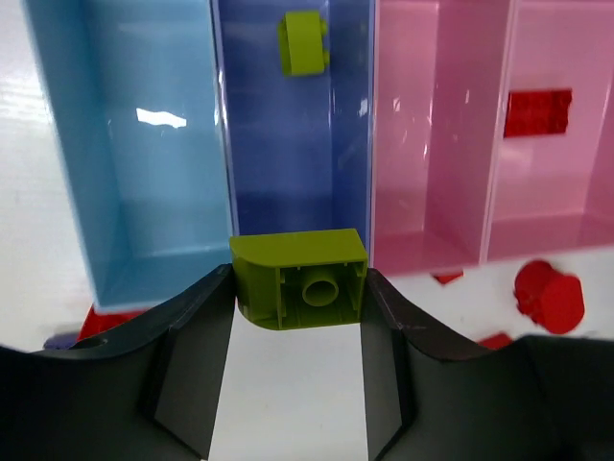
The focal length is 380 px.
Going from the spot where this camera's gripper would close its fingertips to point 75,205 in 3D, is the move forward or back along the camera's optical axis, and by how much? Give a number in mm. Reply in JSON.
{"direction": "forward", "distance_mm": 25}

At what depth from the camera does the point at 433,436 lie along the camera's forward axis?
0.062 meters

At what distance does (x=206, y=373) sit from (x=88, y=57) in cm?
19.3

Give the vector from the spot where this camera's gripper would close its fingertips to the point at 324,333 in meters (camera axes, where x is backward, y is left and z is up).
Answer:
(-0.162, -0.021, -0.066)

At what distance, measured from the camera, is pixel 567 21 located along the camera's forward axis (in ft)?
0.863

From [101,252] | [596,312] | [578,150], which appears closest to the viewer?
[101,252]

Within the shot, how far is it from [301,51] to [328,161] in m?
0.077

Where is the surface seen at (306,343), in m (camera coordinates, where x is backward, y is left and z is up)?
(-0.311, 0.000, -0.090)

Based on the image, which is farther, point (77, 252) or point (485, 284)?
point (485, 284)

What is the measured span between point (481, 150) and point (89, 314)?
264mm

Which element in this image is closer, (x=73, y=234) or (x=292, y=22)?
(x=292, y=22)

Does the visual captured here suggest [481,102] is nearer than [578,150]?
Yes

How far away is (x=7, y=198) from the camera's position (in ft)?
0.759

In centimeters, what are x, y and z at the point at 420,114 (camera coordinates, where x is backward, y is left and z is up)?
(-26.4, -8.0, 8.4)

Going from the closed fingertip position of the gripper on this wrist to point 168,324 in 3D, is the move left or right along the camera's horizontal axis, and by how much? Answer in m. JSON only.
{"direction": "left", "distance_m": 0.027}

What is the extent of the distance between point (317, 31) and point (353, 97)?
41mm

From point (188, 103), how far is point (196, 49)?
0.031 metres

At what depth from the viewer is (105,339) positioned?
78mm

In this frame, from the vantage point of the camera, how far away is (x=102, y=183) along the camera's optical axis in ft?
0.694

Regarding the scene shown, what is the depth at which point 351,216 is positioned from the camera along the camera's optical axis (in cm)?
23.2

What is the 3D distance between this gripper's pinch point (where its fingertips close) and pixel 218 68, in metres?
0.099

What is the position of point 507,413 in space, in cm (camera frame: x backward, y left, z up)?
(-4.0, -2.2, -1.9)

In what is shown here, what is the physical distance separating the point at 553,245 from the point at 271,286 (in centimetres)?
21.4

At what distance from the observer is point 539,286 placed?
12.20 inches

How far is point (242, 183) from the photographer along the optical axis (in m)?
0.254

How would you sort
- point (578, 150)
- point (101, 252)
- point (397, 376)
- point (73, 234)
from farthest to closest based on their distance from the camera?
1. point (578, 150)
2. point (73, 234)
3. point (101, 252)
4. point (397, 376)

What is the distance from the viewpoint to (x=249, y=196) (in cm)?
25.8
